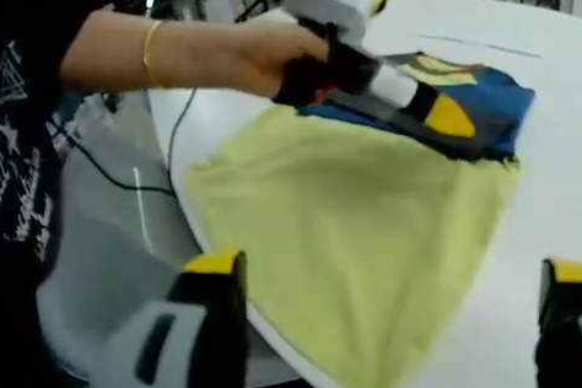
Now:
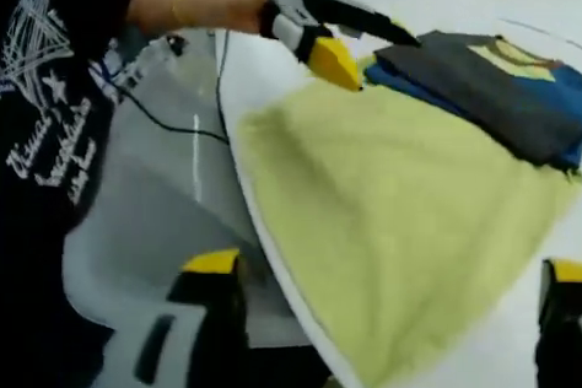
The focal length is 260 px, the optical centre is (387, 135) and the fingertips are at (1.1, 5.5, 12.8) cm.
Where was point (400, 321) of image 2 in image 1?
[379, 334]
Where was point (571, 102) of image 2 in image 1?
[496, 99]
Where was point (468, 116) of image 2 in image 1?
[398, 129]
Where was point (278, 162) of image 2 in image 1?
[228, 202]
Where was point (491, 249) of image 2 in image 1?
[446, 248]
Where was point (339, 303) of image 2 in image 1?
[315, 330]
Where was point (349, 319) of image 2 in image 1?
[329, 343]
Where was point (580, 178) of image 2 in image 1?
[516, 164]
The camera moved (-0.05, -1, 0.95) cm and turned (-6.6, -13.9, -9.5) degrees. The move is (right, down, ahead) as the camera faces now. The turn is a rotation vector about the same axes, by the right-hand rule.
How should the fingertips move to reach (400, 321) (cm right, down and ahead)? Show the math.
Match in image 1: (379, 334)
Lens distortion: significant, but it mostly cancels in the depth
With the camera's turn undone = (379, 334) rotated by (6.6, 13.9, 9.5) degrees = (412, 293)
Parallax in y = 293 - 321 = -28 px
Pixels from centre = 293 - 135 = 158 px
Depth = (focal length * move down - pixels from centre * move ahead) / parallax = (260 * (-1) - 158 * 0.95) / (-28) = (-260 - 150.1) / (-28) = -410.1 / (-28) = 14.6 cm
Right of the camera ≈ 0.9 cm
Down from the camera ≈ 12.9 cm
From the fingertips = (right, down, depth) - fingertips = (0.9, 12.9, 14.6) - (1.1, 5.5, 12.8) = (-0.2, 7.4, 1.8) cm
Would closing now pinch that exact spot? no
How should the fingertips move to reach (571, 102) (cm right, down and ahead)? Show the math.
Match in image 1: (496, 99)
Lens distortion: too large to triangulate
Estimated depth ≈ 25.2 cm
Right of the camera ≈ 21.9 cm
Down from the camera ≈ -4.0 cm
From the fingertips = (right, down, depth) - fingertips = (21.9, -4.0, 25.2) - (1.1, 5.5, 12.8) = (20.8, -9.5, 12.4) cm
Would closing now pinch that exact spot? no
